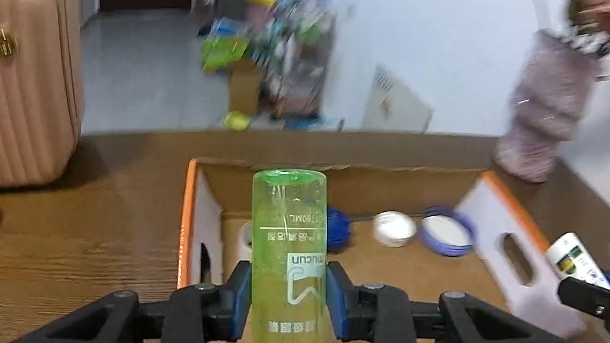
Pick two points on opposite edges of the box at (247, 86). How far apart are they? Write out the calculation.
Actual span ≈ 18.1 cm
Opposite edges: (228, 83), (259, 88)
Apparent span = √((259 − 228)² + (88 − 83)²) = 31 px
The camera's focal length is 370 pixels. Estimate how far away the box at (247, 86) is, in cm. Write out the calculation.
Distance from the camera = focal length × actual span / apparent span = 370 × 18.1 / 31 = 216.0 cm
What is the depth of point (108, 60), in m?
2.743
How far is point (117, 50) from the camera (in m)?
2.928
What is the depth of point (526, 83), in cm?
49.3
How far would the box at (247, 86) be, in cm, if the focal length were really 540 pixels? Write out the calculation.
Distance from the camera = focal length × actual span / apparent span = 540 × 18.1 / 31 = 315.3 cm
